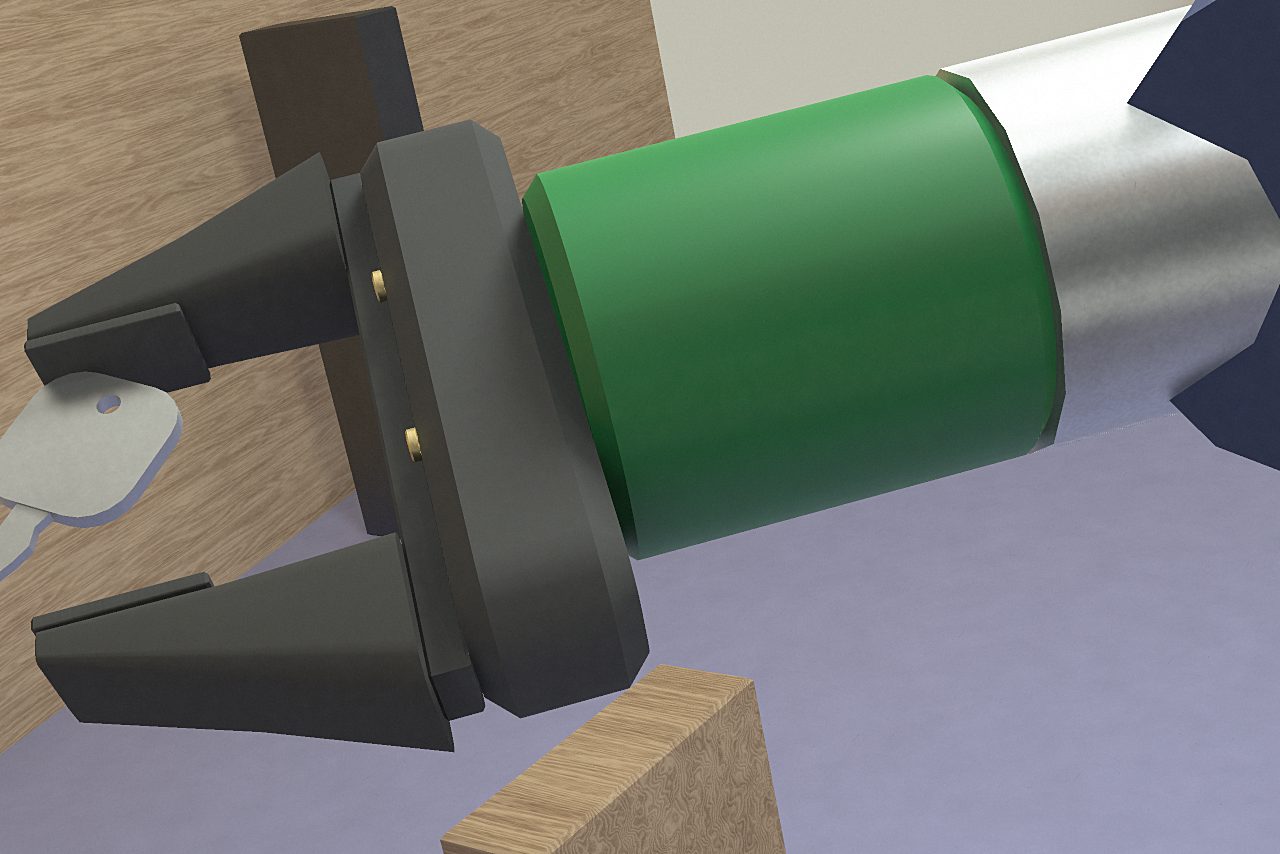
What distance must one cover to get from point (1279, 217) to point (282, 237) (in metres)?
0.15

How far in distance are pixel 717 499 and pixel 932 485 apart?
270.4 cm

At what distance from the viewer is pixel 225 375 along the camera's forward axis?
123.05 inches

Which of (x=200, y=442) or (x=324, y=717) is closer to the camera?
(x=324, y=717)

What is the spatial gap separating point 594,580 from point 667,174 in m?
0.06

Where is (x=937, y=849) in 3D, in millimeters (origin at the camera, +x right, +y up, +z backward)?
(327, -464, -1897)

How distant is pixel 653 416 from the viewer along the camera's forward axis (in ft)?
0.80

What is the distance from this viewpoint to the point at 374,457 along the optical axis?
3.12 meters

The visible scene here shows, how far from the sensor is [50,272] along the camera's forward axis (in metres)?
2.74

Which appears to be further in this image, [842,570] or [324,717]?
[842,570]

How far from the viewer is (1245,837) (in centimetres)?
181.0

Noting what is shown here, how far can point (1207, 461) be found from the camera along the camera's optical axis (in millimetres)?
2786

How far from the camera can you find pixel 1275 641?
7.185ft

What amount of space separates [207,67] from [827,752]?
1758 mm

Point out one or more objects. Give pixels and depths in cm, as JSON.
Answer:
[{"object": "key", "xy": [80, 457], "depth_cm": 27.2}]

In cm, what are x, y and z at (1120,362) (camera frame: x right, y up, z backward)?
(7.1, 1.0, -25.6)

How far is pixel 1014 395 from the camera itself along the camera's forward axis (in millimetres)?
255

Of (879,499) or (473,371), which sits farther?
(879,499)
